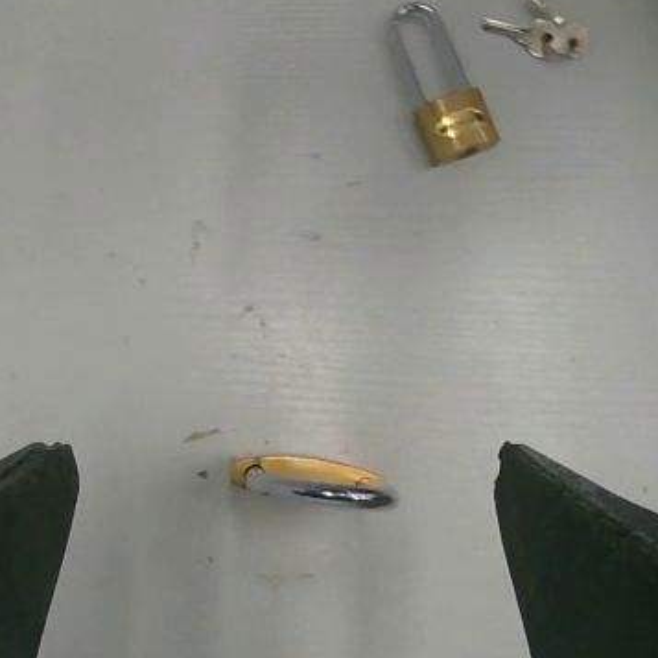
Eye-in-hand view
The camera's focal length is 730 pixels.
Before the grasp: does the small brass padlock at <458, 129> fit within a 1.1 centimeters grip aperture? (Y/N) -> N.
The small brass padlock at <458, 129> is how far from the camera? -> About 31.1 centimeters.
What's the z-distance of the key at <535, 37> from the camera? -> Its depth is about 32.5 centimeters.
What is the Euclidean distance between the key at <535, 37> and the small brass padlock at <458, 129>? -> Close to 6.3 centimeters.
